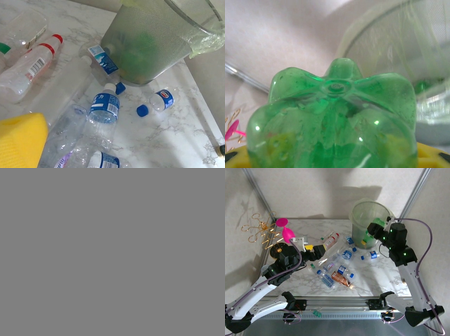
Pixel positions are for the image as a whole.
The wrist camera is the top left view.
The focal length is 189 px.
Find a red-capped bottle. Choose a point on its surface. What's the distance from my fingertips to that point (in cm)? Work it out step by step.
Where the fingertips would meet: pixel (140, 123), depth ~ 9.5 cm
Red-capped bottle: pixel (26, 66), depth ~ 36.4 cm
Ahead = object depth - fingertip depth = 36.4 - 9.5 = 26.9 cm
Right of the fingertips ~ -21.9 cm
Down from the fingertips ~ -2.8 cm
Straight-line distance = sqrt(ahead**2 + right**2 + down**2) = sqrt(26.9**2 + (-21.9)**2 + (-2.8)**2) = 34.8 cm
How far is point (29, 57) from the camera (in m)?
0.380
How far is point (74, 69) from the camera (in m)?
0.434
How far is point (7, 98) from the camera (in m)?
0.346
